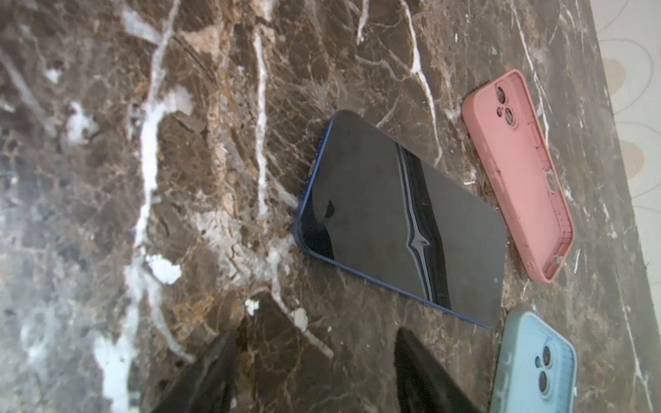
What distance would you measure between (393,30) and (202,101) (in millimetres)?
127

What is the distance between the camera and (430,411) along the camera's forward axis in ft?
0.225

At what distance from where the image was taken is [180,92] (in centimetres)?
9.8

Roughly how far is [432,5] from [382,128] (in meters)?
0.109

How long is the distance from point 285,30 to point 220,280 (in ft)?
0.372

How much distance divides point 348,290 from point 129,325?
3.49 inches

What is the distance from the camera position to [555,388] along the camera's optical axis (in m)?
0.215

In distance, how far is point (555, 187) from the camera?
252 millimetres

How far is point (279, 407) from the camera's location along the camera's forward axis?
10.8cm

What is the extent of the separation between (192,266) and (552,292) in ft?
0.914

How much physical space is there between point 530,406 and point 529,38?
29.7cm

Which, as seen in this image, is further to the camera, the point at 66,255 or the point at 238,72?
the point at 238,72

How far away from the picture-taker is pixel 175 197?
94 millimetres

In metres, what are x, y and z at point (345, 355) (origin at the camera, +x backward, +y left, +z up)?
(-0.126, -0.007, -0.066)

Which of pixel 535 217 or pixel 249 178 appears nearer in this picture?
pixel 249 178

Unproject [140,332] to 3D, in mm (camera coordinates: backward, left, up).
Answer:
(-86, 65, -40)

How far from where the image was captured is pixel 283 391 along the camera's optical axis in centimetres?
11.0

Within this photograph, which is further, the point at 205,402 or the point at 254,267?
the point at 254,267

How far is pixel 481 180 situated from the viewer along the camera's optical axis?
0.195 metres

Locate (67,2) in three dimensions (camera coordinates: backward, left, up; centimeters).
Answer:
(-8.2, 9.1, 6.6)

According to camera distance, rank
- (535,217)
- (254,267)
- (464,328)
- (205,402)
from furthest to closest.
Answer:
(535,217)
(464,328)
(254,267)
(205,402)

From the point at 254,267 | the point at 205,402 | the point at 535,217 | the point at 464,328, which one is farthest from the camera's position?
the point at 535,217

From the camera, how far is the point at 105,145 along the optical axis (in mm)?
85
